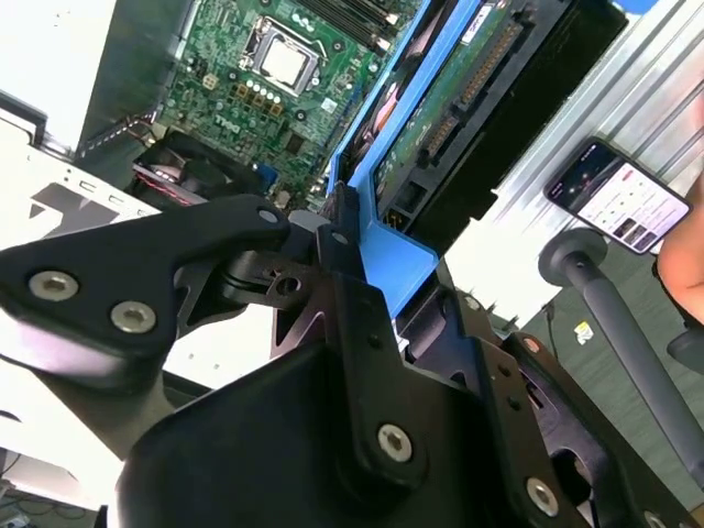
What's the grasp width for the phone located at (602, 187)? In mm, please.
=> 80 mm
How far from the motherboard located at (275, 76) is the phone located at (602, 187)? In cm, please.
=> 36.7 cm
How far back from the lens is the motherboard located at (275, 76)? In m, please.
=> 0.414 m
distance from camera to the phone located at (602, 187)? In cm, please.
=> 47.6 cm
